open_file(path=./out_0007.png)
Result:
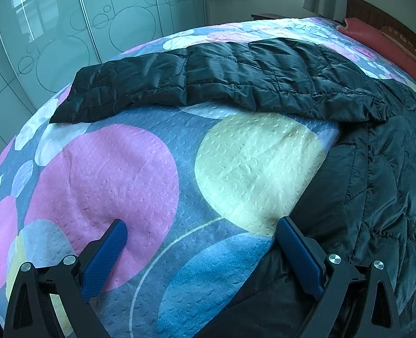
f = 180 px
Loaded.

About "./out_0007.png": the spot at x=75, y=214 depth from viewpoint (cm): 11
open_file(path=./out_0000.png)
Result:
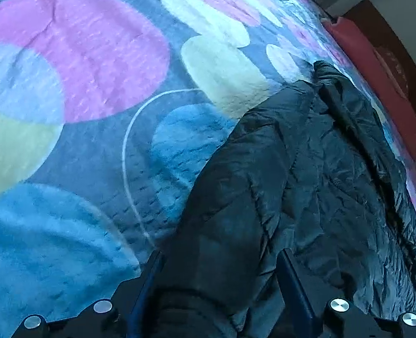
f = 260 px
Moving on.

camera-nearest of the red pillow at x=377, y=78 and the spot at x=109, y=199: spot at x=109, y=199
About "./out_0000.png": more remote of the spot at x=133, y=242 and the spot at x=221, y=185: spot at x=221, y=185
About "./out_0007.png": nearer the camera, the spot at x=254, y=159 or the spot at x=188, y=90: spot at x=254, y=159
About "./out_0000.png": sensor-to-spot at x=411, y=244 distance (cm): 32
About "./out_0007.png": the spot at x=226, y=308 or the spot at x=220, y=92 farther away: spot at x=220, y=92
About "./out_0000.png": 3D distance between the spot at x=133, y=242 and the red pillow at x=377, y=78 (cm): 153
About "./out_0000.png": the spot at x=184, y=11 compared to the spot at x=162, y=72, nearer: spot at x=162, y=72
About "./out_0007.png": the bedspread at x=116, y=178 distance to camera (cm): 12
